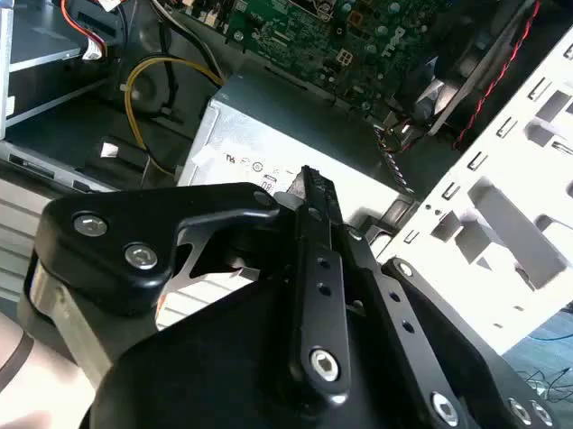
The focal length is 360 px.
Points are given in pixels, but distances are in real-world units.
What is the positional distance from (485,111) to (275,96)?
0.474 feet

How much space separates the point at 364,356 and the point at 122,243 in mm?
59

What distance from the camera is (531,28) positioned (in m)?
0.181

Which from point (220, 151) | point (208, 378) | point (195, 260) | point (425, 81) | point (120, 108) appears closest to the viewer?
point (208, 378)

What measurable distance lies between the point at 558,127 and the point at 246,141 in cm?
32.4

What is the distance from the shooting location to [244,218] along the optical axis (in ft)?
0.351

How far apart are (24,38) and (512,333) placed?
649 mm

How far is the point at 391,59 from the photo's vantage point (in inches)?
12.53

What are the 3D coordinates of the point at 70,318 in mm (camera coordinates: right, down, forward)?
(-46, 22, 75)

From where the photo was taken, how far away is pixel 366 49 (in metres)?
0.313

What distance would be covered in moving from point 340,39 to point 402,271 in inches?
10.21

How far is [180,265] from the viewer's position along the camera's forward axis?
0.098 meters

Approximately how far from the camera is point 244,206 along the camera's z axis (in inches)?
4.28

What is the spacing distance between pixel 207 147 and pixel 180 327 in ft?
0.534

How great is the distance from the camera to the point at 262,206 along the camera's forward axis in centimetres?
11.3

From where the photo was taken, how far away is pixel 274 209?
11.7 cm

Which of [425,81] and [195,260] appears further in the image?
[425,81]

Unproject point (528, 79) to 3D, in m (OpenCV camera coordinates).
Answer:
(0.119, -0.067, 0.174)

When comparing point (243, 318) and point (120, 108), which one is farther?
point (120, 108)

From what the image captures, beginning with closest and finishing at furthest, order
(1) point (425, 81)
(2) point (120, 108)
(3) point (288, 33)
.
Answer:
(1) point (425, 81) < (3) point (288, 33) < (2) point (120, 108)

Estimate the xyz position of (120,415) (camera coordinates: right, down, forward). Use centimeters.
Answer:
(-2.4, 2.9, 5.1)

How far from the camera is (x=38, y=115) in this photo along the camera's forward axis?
0.263m

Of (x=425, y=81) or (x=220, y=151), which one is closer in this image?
(x=220, y=151)
